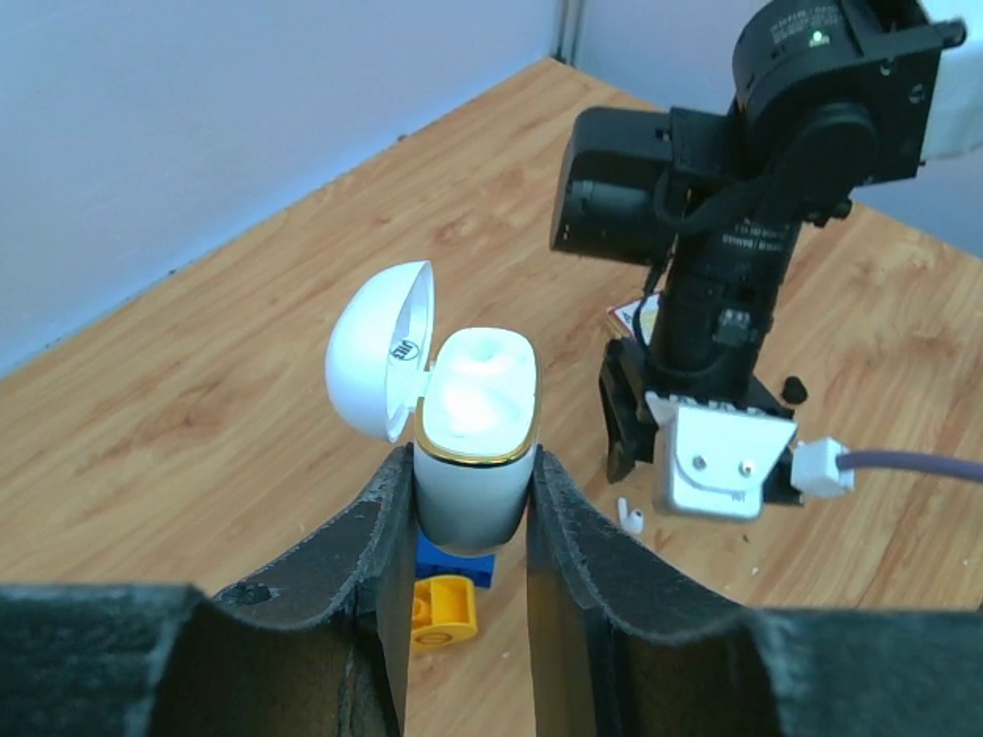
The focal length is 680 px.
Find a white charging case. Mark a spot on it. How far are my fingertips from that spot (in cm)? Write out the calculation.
Where the fingertips would meet: pixel (474, 462), depth: about 14.9 cm
White charging case: pixel (466, 395), depth: about 12.5 cm
Forward = object depth - fingertip depth = 12.5 - 14.9 = -2.4 cm
Right of the fingertips: about -0.1 cm
Down from the fingertips: about -1.5 cm
Total distance = sqrt(forward^2 + right^2 + down^2) = sqrt((-2.4)^2 + (-0.1)^2 + (-1.5)^2) = 2.8 cm
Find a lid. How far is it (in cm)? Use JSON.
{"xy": [378, 348], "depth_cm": 11.4}
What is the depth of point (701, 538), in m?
0.51
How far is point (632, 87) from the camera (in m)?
0.94
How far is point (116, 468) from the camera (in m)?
0.53
